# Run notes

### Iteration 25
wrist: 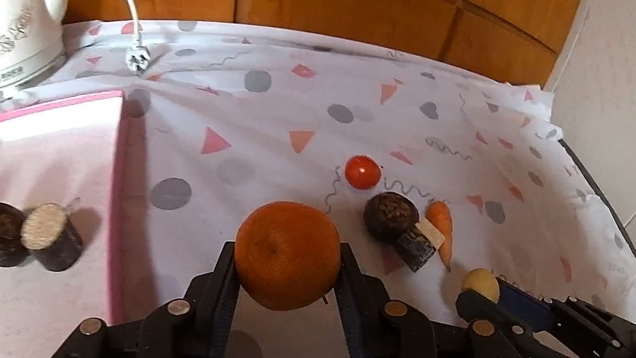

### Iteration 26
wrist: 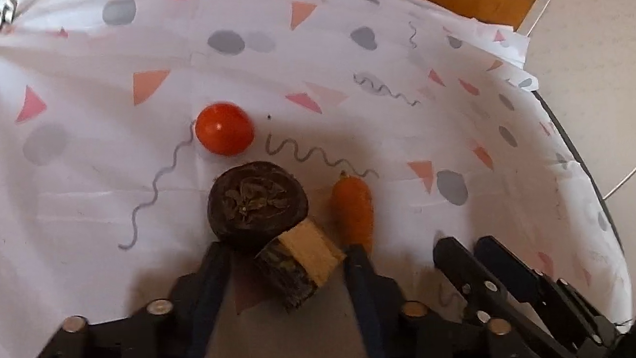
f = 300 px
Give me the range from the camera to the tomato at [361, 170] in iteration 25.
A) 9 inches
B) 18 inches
A)
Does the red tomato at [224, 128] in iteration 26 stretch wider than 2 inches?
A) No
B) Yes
A)
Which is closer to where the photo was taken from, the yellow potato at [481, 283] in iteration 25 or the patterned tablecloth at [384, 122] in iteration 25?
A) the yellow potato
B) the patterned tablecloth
A)
